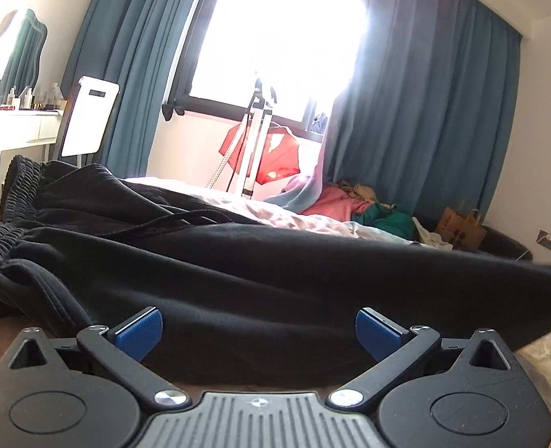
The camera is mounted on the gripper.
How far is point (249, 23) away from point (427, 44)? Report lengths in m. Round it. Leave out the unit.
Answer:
1.2
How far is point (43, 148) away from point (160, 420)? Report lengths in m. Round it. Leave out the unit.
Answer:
2.0
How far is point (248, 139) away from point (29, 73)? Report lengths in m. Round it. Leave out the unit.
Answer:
1.3
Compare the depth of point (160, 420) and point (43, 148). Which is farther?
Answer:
point (43, 148)
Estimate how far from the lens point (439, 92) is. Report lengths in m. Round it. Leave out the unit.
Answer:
1.6
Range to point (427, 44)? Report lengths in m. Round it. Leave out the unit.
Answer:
1.5
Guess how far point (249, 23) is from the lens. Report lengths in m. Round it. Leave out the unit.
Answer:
1.7
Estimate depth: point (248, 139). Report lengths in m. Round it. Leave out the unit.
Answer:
1.2
